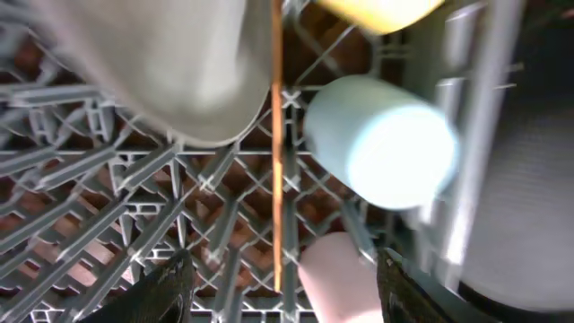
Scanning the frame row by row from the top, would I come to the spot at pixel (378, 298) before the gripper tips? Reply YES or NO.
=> NO.
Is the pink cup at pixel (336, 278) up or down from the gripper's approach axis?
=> Down.
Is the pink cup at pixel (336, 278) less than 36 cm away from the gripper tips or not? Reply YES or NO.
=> YES.
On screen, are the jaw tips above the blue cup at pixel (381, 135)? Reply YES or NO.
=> NO.
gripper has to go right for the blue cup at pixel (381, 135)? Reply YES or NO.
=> YES.
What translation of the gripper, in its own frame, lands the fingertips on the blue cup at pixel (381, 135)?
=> Right by 4.6 cm, up by 2.3 cm and forward by 6.0 cm.
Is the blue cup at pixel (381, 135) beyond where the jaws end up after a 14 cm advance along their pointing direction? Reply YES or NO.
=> NO.
